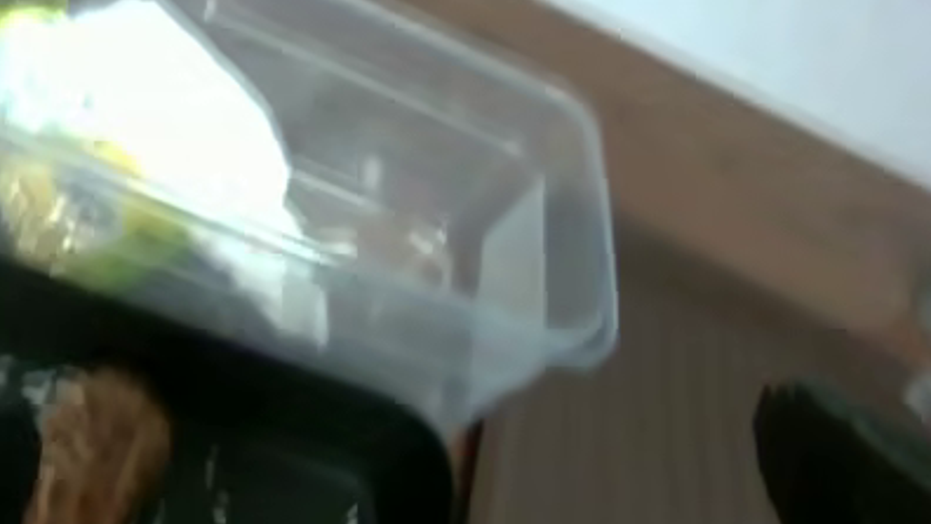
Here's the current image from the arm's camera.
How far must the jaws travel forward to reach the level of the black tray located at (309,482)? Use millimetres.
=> I'd say 119 millimetres.
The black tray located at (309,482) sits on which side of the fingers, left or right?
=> Going by the photo, left.
